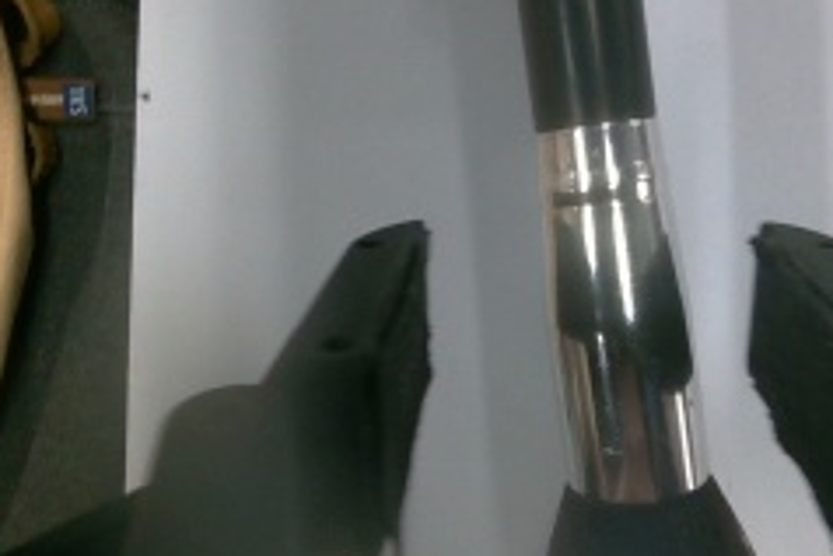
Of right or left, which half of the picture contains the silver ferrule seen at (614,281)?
right
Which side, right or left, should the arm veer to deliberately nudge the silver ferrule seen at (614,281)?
right
